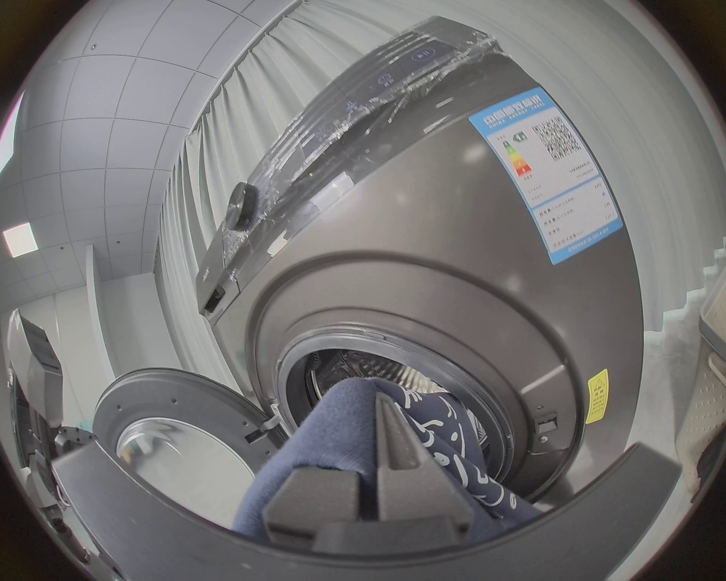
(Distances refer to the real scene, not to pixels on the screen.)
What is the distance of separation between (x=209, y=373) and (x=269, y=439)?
1404 mm

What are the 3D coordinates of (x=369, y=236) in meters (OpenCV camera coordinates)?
(0.004, -0.042, 0.152)

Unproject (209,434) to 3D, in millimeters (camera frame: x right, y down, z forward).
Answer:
(-269, 251, 234)

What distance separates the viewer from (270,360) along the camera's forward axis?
0.281 metres

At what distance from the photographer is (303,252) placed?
0.603 ft

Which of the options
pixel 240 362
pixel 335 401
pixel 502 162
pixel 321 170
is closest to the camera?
pixel 335 401

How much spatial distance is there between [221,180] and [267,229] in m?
1.364

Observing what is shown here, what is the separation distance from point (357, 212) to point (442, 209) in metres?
0.065

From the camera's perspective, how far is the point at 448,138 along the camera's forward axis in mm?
108

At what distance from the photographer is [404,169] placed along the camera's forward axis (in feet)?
0.416

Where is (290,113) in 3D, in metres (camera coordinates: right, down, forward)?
(-0.369, -0.883, 0.742)

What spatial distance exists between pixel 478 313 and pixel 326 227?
0.142 metres

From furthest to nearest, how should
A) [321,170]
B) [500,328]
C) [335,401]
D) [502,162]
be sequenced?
[321,170], [500,328], [502,162], [335,401]

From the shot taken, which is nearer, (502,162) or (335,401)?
(335,401)

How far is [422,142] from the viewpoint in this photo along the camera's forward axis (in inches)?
4.57

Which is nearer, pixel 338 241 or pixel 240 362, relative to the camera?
pixel 338 241

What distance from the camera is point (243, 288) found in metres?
0.250

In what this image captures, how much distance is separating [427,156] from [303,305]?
18.6 cm

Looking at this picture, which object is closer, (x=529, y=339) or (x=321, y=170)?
(x=529, y=339)

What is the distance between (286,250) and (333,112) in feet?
0.457

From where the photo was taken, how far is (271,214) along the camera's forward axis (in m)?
0.188

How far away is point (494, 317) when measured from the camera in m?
0.126

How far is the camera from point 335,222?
16.1 cm
